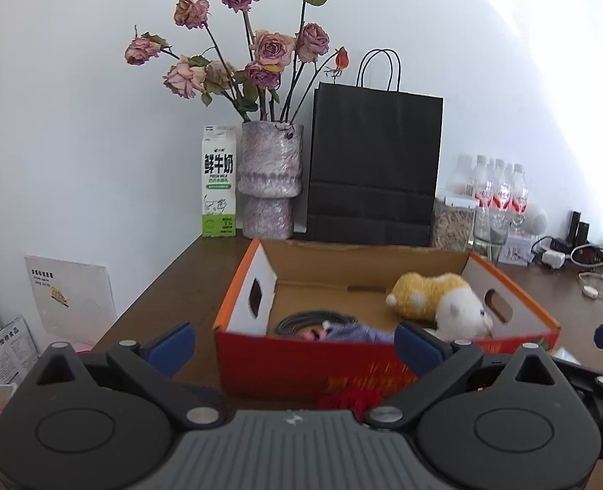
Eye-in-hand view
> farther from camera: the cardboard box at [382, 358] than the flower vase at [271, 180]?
Nope
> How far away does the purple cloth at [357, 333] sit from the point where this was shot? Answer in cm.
22.4cm or so.
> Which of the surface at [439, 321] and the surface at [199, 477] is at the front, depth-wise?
I'd say the surface at [199, 477].
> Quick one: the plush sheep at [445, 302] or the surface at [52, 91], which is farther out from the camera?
My answer is the surface at [52, 91].
